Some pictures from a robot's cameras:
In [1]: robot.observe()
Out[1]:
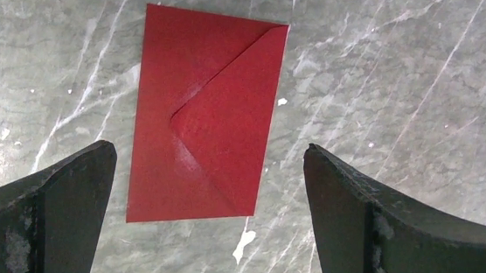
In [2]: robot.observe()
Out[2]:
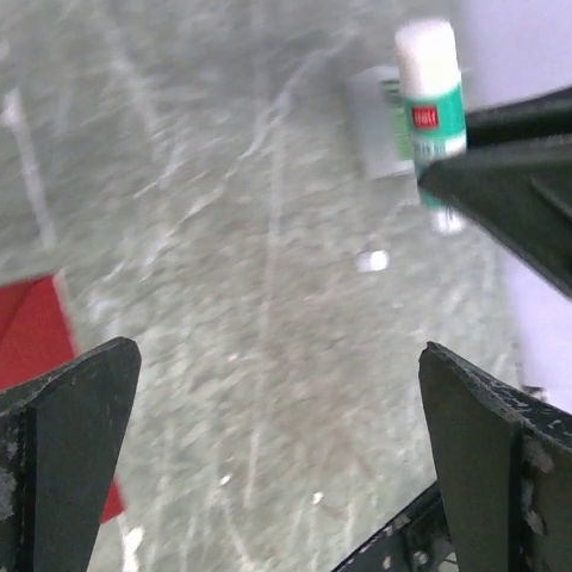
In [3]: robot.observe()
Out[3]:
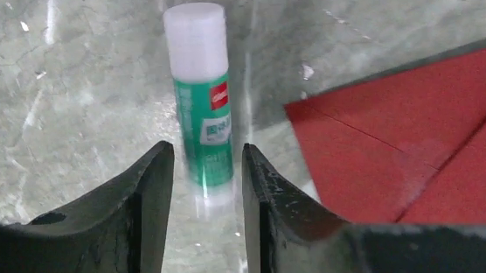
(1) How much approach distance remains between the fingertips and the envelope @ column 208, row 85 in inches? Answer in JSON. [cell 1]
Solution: {"value_in": 4.4}
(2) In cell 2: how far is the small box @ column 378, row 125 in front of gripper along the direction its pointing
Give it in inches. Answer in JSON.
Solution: {"value_in": 14.6}
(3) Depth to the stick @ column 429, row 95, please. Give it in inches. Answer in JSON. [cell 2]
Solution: {"value_in": 6.1}
